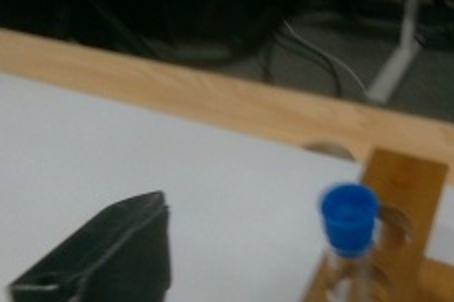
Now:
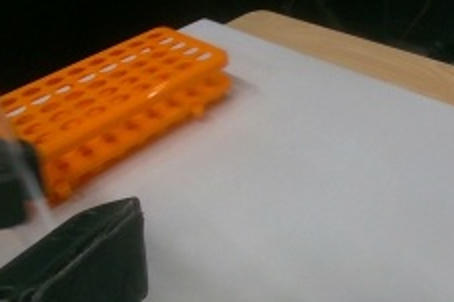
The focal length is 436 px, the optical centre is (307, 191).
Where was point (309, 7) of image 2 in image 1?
[88, 12]
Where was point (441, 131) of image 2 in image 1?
[123, 136]
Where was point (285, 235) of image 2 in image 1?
out of view
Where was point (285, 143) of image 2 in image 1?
out of view
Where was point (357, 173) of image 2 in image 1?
[18, 199]
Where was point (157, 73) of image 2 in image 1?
out of view
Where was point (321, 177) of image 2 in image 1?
out of view
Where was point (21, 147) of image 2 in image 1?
out of view
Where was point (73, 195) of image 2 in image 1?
out of view
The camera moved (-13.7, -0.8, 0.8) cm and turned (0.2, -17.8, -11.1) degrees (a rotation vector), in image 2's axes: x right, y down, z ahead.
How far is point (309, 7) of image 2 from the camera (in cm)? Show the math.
In image 1: (88, 12)
Lens distortion: small
With the camera's turn undone = (88, 12) rotated by (-0.2, 17.8, 11.1) degrees = (272, 6)
Disparity in x = 272 - 309 = -37 px
Pixels from centre = 272 - 307 = -35 px
Depth = (focal length * move right - pixels from centre * move ahead) / disparity = (436 * (-13.7) - (-35) * 0.8) / (-37) = (-5973.2 - (-28)) / (-37) = -5945.2 / (-37) = 160.7 cm
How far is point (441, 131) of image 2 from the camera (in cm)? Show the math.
In image 1: (123, 136)
Lens distortion: small
With the camera's turn undone = (123, 136) rotated by (-0.2, 17.8, 11.1) degrees = (280, 122)
Disparity in x = 280 - 441 = -161 px
Pixels from centre = 280 - 307 = -27 px
Depth = (focal length * move right - pixels from centre * move ahead) / disparity = (436 * (-13.7) - (-27) * 0.8) / (-161) = (-5973.2 - (-21.6)) / (-161) = -5951.6 / (-161) = 37.0 cm
